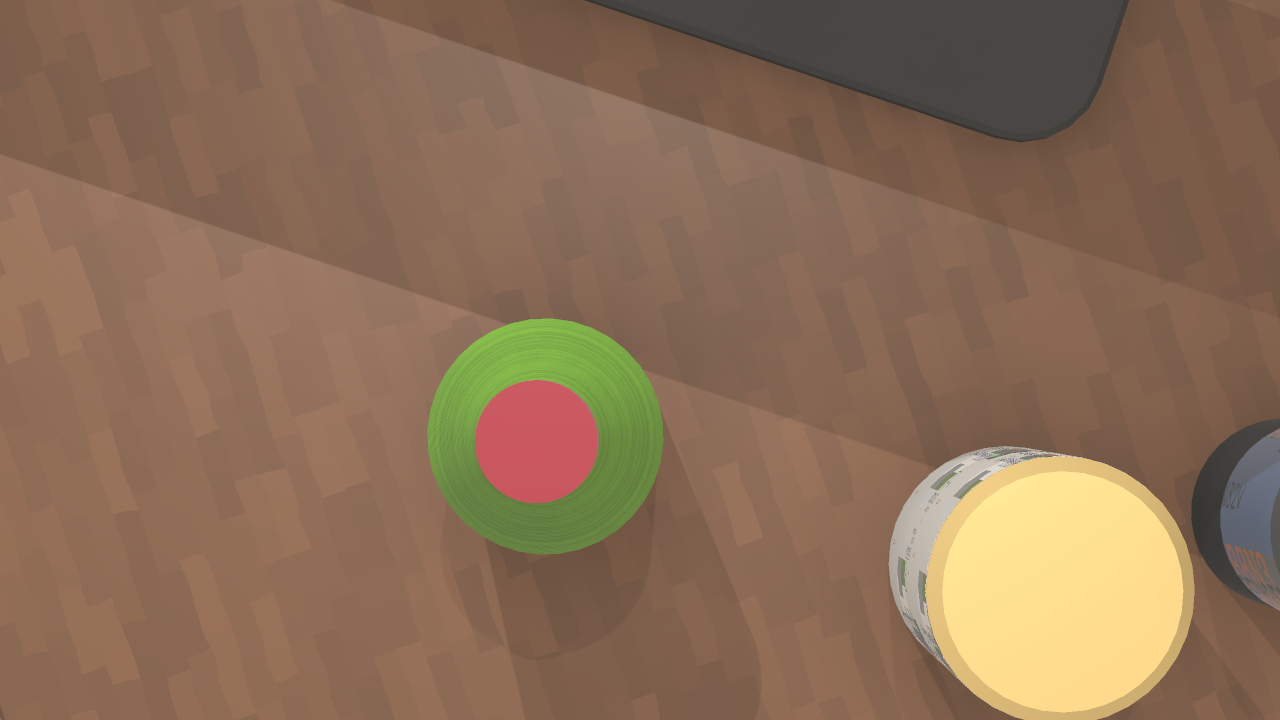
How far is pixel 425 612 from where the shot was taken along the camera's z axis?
30.80 inches

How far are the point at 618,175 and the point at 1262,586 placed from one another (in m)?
0.236

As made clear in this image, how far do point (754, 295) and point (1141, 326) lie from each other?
4.87 inches

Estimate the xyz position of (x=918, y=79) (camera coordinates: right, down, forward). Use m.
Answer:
(0.088, -0.088, 0.774)

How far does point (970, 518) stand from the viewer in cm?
67.3

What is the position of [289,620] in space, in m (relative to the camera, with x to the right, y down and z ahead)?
(-0.112, 0.083, 0.782)

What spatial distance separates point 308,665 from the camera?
0.782m

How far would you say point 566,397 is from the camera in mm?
597

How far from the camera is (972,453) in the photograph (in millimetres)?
767

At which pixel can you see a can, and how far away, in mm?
(1043, 581), 672 mm

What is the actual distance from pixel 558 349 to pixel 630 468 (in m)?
0.036

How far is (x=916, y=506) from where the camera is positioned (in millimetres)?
749

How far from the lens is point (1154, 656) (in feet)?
2.206

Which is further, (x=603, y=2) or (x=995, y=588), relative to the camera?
(x=603, y=2)

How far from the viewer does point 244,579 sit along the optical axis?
0.783 m

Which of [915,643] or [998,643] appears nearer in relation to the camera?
[998,643]

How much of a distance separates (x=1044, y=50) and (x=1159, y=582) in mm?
189
